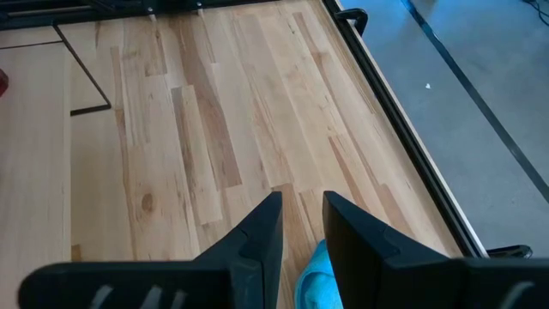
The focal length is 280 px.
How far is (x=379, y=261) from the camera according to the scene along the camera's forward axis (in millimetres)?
60

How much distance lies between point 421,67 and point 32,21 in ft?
6.644

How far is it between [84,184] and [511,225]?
1862 mm

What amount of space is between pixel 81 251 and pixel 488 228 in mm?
1726

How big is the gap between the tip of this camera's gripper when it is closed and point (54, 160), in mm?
331

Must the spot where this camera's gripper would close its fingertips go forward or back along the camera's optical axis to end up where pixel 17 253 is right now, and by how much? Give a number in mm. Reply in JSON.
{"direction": "forward", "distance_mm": 157}

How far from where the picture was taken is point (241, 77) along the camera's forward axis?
0.580 metres

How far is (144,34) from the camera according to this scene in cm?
60.6

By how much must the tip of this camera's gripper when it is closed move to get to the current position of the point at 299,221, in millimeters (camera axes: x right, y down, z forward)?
(23, 90, 351)

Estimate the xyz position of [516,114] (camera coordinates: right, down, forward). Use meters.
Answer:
(1.556, -0.271, 1.812)

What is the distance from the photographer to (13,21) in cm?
57.6

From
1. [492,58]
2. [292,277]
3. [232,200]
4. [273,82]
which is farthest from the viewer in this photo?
[492,58]

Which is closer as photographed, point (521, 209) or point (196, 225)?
point (196, 225)

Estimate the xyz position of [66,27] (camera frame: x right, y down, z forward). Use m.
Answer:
(-0.460, -0.278, 0.595)

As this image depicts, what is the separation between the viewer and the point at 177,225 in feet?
1.429

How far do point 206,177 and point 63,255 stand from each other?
9.13 inches

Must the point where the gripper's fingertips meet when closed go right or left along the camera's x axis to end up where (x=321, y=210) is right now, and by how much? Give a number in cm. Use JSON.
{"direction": "right", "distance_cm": 6.0}

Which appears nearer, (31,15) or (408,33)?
(31,15)

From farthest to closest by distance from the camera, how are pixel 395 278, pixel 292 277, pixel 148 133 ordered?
pixel 148 133
pixel 292 277
pixel 395 278

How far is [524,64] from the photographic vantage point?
2040mm

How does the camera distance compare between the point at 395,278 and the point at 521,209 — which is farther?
the point at 521,209

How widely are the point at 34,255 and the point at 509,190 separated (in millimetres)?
1991

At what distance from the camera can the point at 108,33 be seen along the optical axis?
0.598m

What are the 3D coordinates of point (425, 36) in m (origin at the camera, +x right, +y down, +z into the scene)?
(1.083, -0.889, 2.061)

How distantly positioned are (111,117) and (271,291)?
0.544m

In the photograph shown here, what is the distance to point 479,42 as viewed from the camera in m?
2.100

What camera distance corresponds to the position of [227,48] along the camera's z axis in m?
0.613
